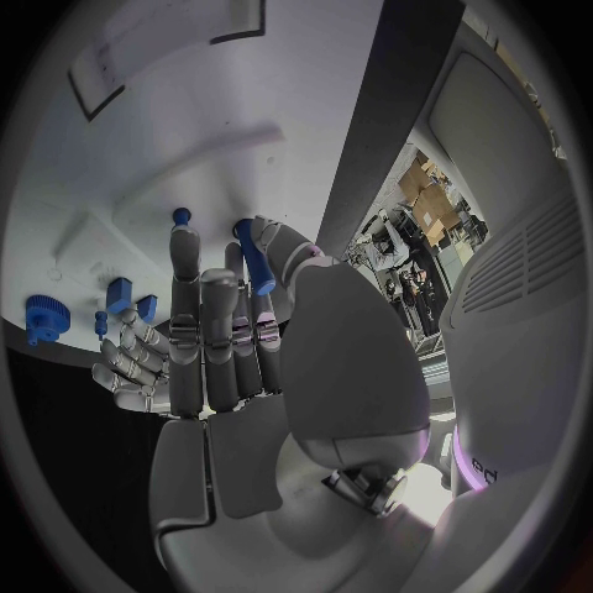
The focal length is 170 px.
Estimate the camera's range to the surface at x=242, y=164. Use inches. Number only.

3.2

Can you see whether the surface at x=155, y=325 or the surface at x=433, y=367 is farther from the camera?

surface at x=433, y=367

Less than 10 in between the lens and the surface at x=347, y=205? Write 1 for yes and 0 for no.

1

